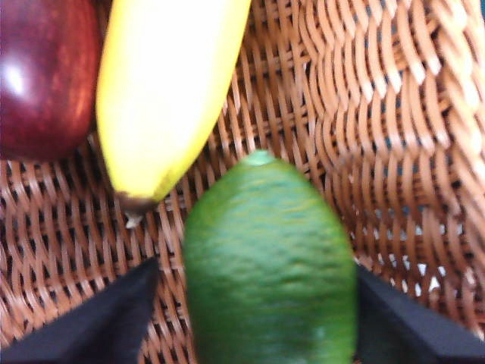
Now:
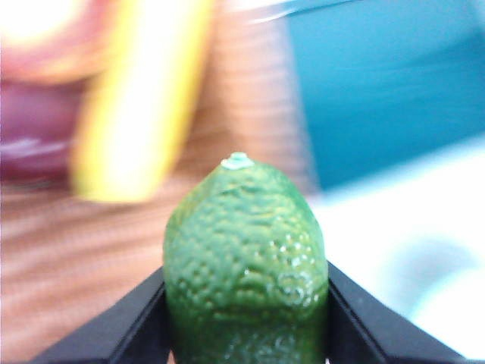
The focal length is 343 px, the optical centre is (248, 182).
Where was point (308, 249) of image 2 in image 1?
moved
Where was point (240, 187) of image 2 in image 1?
moved
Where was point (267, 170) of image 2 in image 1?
moved
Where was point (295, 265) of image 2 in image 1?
moved
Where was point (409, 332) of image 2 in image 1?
on the gripper
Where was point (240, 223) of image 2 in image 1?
moved
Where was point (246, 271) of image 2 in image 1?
moved
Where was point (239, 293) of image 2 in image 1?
moved
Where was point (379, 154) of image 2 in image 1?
out of view
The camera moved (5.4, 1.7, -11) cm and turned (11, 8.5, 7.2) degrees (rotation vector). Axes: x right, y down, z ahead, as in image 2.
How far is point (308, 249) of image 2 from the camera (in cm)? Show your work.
Match in image 1: it moved, so can't triangulate
Estimated depth ≈ 8.9 cm
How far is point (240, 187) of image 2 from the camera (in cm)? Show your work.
Match in image 1: it moved, so can't triangulate
Estimated depth ≈ 9.3 cm
